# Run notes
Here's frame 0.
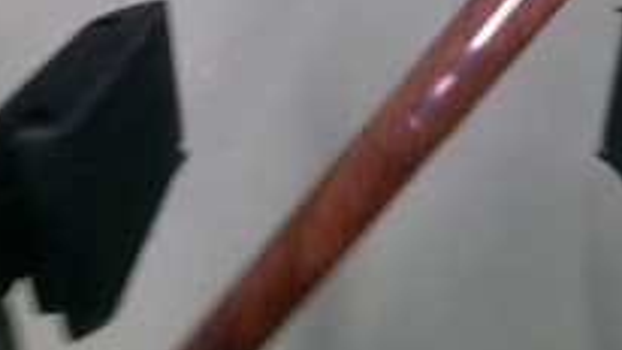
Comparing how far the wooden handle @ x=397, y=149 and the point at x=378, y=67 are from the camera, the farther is the point at x=378, y=67.
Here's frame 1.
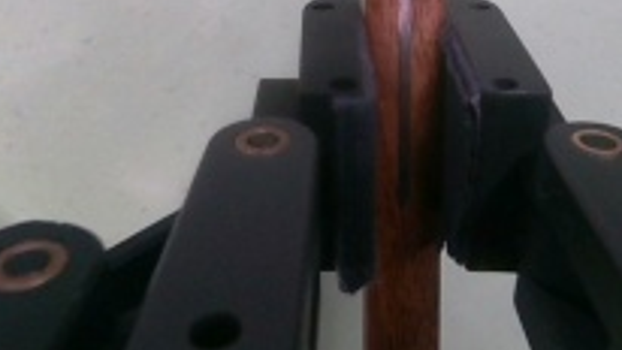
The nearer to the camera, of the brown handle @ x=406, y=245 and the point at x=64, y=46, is the brown handle @ x=406, y=245.
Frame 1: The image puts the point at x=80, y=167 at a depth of 0.123 m.
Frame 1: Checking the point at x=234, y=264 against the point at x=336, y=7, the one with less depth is the point at x=234, y=264.
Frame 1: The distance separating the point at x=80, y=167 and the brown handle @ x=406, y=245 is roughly 0.063 m.
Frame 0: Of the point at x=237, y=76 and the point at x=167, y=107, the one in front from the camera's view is the point at x=167, y=107.
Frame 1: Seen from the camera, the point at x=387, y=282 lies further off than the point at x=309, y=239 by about 0.030 m.
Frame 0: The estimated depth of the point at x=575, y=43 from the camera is 0.188 m.
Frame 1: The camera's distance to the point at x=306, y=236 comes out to 0.065 m.
